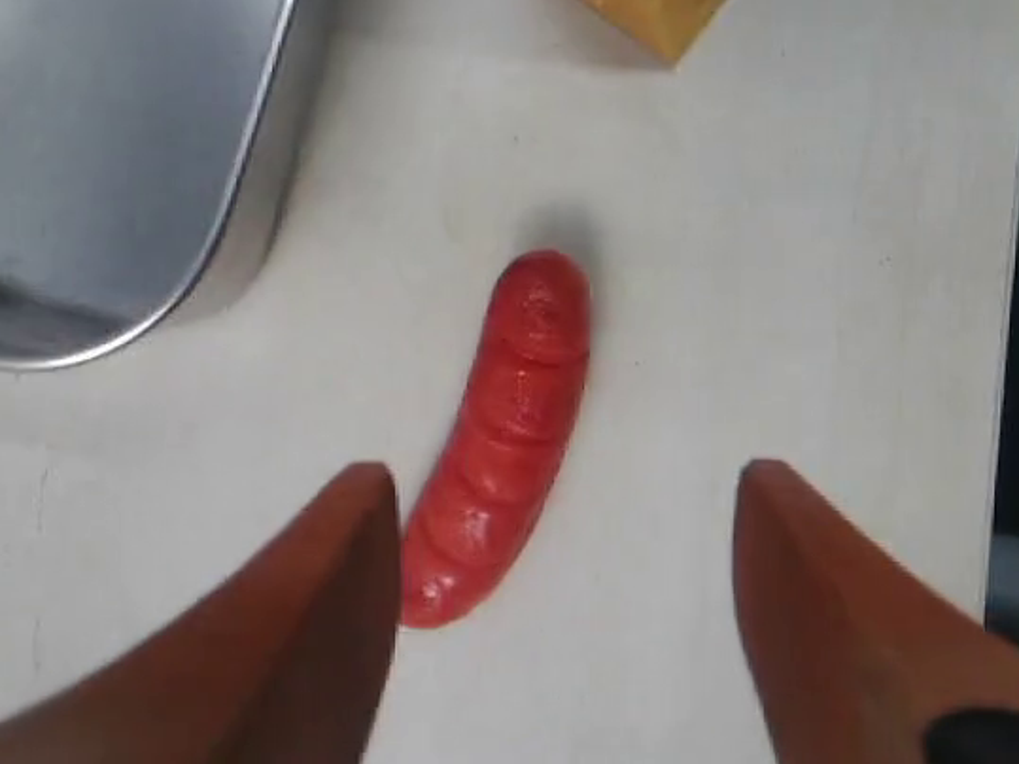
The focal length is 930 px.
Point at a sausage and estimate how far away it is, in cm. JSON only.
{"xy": [477, 509], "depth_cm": 21.7}
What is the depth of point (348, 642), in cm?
9.6
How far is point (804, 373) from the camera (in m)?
0.245
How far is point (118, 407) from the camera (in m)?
0.245
